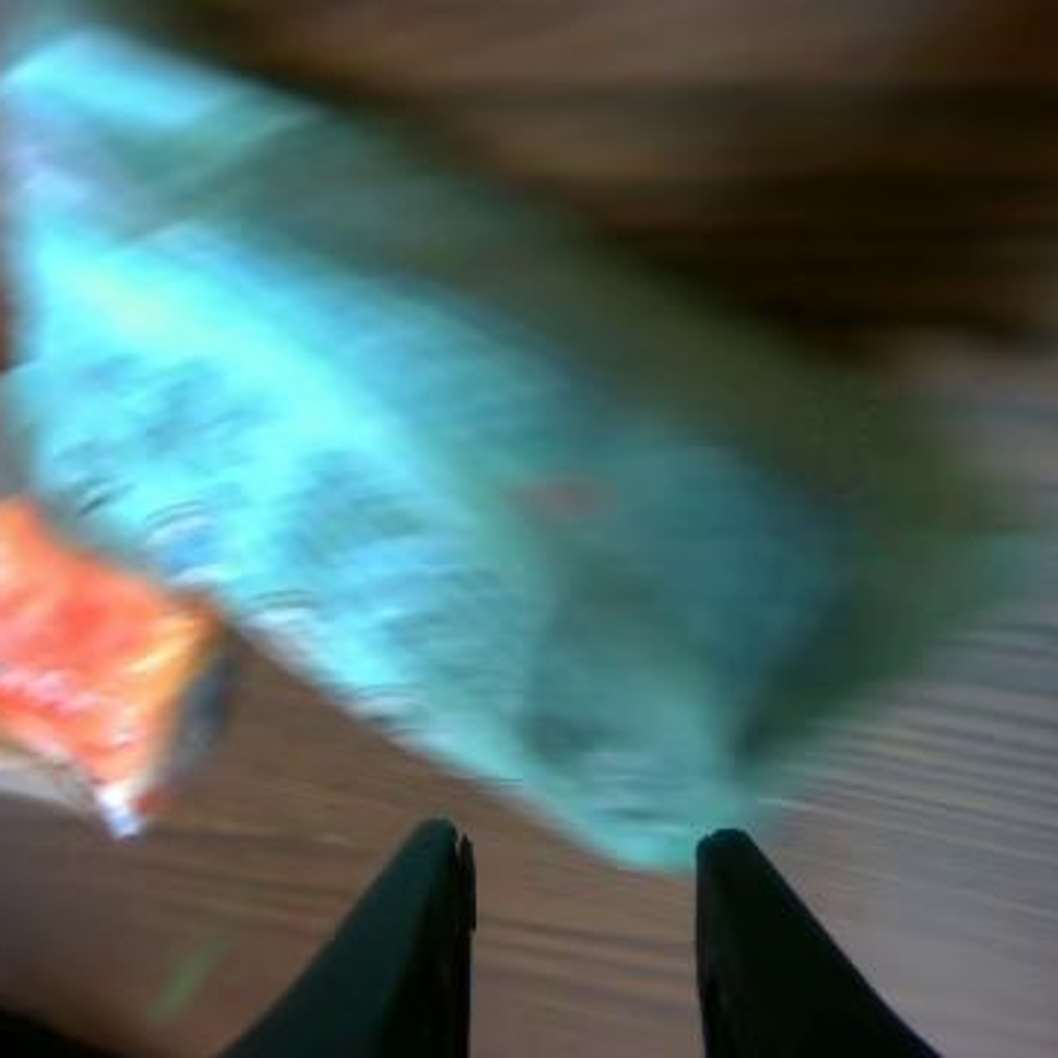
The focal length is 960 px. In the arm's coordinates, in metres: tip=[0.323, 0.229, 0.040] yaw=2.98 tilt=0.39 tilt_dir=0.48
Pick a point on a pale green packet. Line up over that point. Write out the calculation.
Pale green packet: at (589, 530)
Spot straight below the gripper: (668, 711)
Gap right in the image ~ -0.011 m
Gap up in the image ~ 0.018 m
Image right, in the arm's axes = (cos(yaw), sin(yaw)) = (cos(2.98), sin(2.98)) = (-0.987, 0.161)
Image up, in the arm's axes = (-sin(yaw), cos(yaw)) = (-0.161, -0.987)
Move = gap right * image right + gap up * image up = -0.011 * (-0.987, 0.161) + 0.018 * (-0.161, -0.987) = (0.008, -0.020) m
New position = tip + move = (0.323, 0.229) + (0.008, -0.020) = (0.331, 0.209) m
Length of the move = sqrt(0.008**2 + (-0.020)**2) = 0.022 m
Lined up before moving (within 0.02 m)? 0.022 >= 0.02, so no
